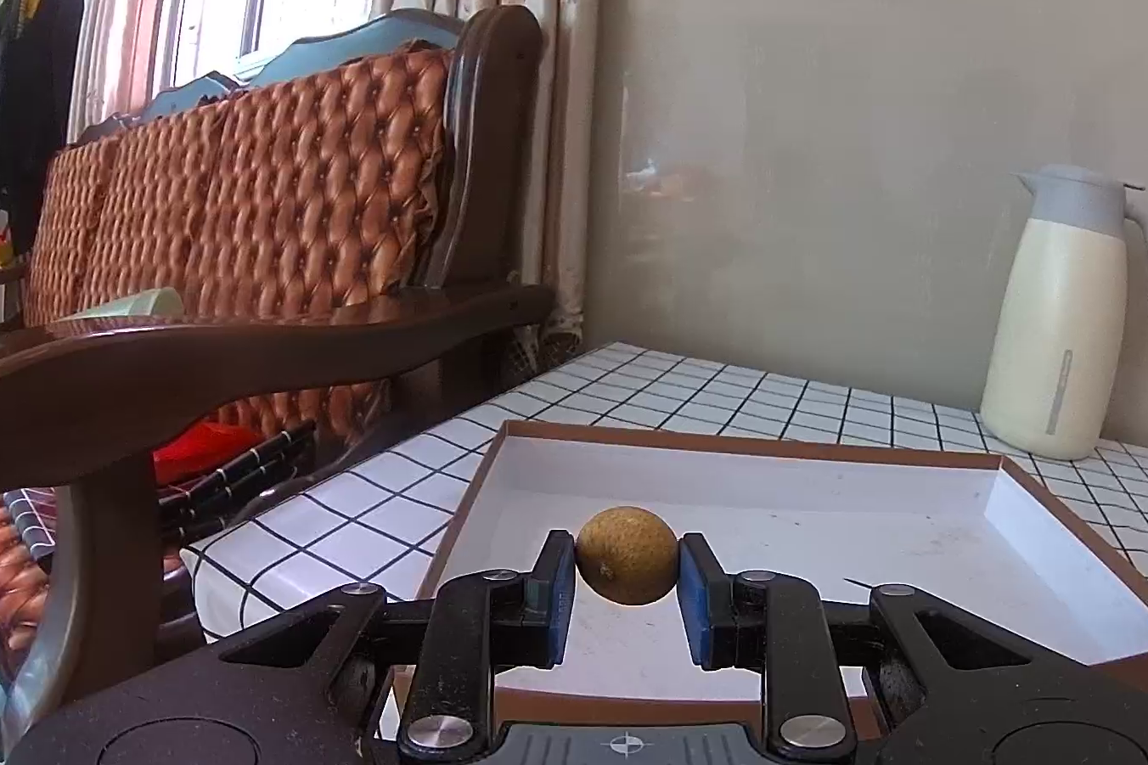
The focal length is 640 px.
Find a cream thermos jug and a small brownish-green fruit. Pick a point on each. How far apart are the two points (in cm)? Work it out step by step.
Cream thermos jug: pixel (1059, 335), depth ≈ 47.2 cm
Small brownish-green fruit: pixel (625, 546), depth ≈ 13.9 cm
Difference in the image plane ≈ 39.7 cm
Depth difference = 47.2 - 13.9 = 33.3 cm
Total distance = sqrt(difference in the image plane^2 + depth difference^2) = sqrt(39.7^2 + 33.3^2) = 51.8 cm
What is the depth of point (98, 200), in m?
0.991
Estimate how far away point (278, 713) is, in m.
0.057
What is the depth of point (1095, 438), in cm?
49.7
